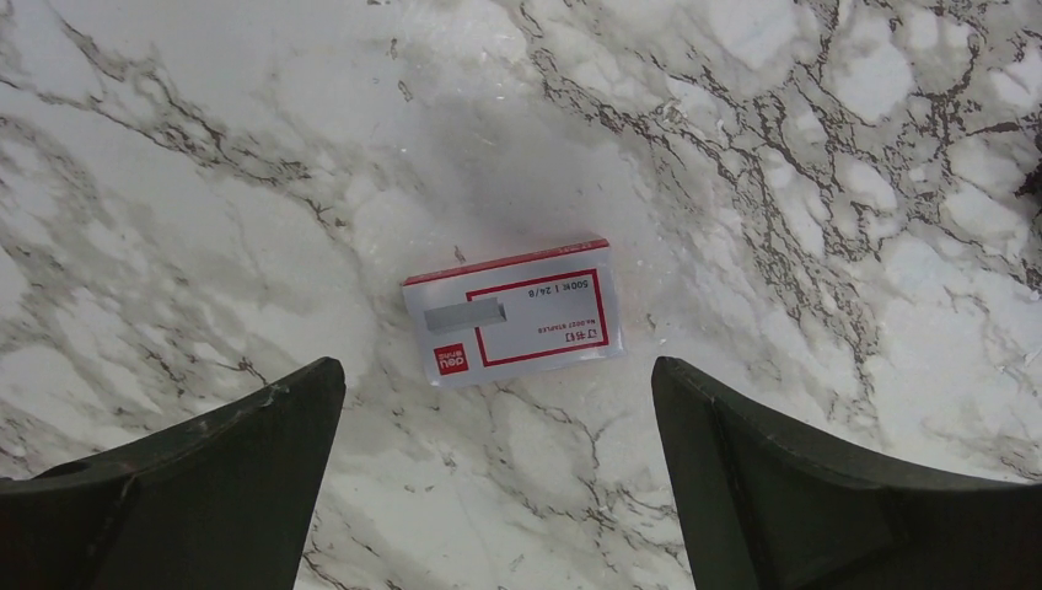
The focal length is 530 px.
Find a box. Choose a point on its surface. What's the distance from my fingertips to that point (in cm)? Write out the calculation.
Where the fingertips would meet: pixel (499, 368), depth: about 14.9 cm
Box: pixel (515, 316), depth: about 17.5 cm
Ahead = object depth - fingertip depth = 17.5 - 14.9 = 2.6 cm
Right of the fingertips: about 0.4 cm
Down from the fingertips: about -1.4 cm
Distance = sqrt(ahead^2 + right^2 + down^2) = sqrt(2.6^2 + 0.4^2 + (-1.4)^2) = 3.0 cm
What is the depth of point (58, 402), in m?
0.199
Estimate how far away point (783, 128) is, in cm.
16.6
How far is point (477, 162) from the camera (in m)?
0.171
